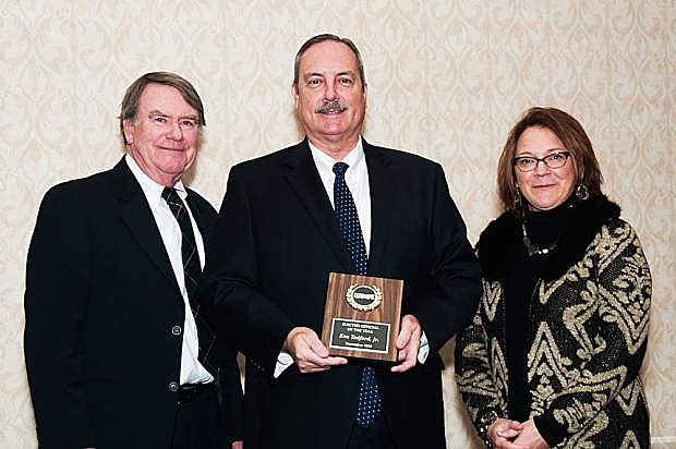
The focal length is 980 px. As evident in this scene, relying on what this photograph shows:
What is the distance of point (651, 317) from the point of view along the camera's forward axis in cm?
441

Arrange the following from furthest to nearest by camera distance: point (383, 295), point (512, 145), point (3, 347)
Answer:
point (3, 347)
point (512, 145)
point (383, 295)

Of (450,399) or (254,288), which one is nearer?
(254,288)

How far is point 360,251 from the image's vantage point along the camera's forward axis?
2742 millimetres

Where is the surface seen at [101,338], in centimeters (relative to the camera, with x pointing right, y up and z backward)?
(-67, -32, -277)

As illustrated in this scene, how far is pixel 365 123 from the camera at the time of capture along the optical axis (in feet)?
13.6

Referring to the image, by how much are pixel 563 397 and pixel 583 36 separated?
7.04 feet

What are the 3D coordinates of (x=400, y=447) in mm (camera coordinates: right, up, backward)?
(172, -613, -2682)

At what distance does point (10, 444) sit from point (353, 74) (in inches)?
79.6

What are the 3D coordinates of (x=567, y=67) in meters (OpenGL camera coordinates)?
(1.02, 0.70, -4.35)

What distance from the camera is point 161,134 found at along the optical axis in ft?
9.74

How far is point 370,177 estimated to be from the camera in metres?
2.88

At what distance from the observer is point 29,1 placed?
3.79m

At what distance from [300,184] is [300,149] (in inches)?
5.8

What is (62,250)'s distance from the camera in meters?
2.73

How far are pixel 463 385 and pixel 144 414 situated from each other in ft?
3.14

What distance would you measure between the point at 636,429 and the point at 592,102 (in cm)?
197

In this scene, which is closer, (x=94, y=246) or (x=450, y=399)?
(x=94, y=246)

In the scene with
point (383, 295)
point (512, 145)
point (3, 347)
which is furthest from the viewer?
point (3, 347)

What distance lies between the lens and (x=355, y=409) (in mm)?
2648

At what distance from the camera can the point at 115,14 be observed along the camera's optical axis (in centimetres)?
386

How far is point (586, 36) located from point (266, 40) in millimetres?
1454

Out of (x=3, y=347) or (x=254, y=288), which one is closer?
(x=254, y=288)
